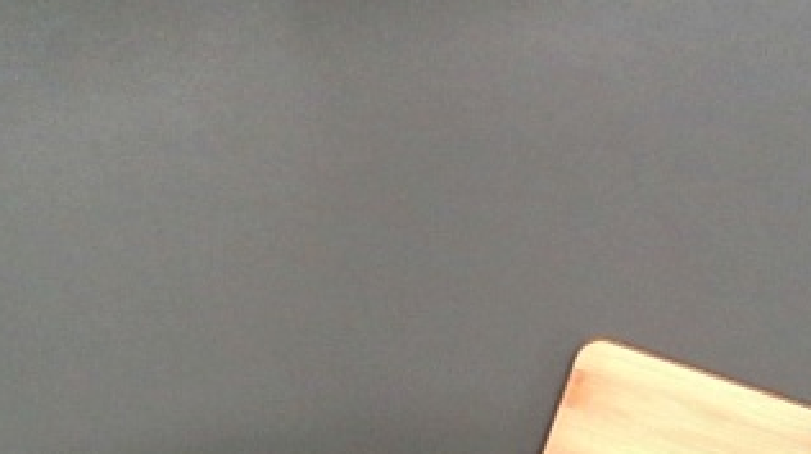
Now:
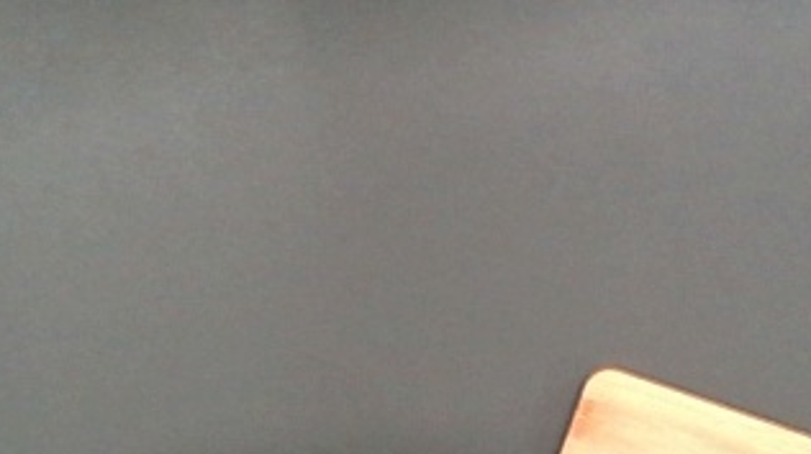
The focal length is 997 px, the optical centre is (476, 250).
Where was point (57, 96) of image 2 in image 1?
[58, 81]
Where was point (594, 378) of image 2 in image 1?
[585, 349]
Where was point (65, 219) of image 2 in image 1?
[68, 201]
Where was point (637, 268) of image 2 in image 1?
[626, 242]
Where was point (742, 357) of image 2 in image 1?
[729, 327]
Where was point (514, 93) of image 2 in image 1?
[504, 73]
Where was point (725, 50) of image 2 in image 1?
[709, 28]
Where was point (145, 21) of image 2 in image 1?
[142, 7]
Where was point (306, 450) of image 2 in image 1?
[307, 422]
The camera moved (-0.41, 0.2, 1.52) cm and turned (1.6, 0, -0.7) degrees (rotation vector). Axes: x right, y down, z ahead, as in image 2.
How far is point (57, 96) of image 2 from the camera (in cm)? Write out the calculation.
In image 1: (58, 81)
Lens distortion: small
With the camera's turn undone = (58, 81) rotated by (-1.6, 0, 0.7) degrees = (62, 104)
Shift in y = 104 - 96 = 8 px, too small to triangulate
Depth by eye ≈ 54.4 cm
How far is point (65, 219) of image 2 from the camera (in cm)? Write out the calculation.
In image 1: (68, 201)
Lens distortion: small
With the camera's turn undone = (68, 201) rotated by (-1.6, 0, 0.7) degrees = (69, 224)
Shift in y = 224 - 219 = 5 px, too small to triangulate
Depth by eye ≈ 55.0 cm
